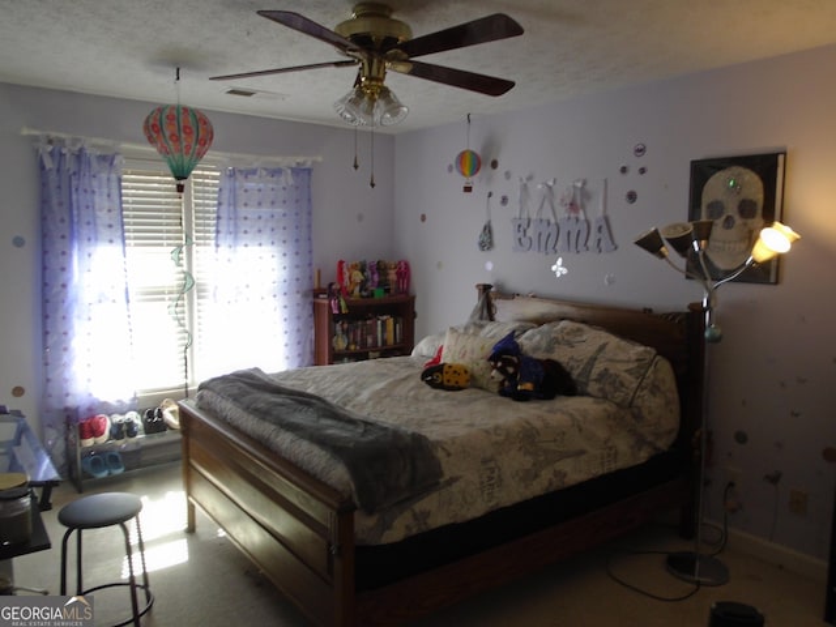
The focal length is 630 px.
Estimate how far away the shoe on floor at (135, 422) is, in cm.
405.1
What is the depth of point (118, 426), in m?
3.992
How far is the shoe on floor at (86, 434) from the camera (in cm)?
388.3
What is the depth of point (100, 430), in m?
3.930
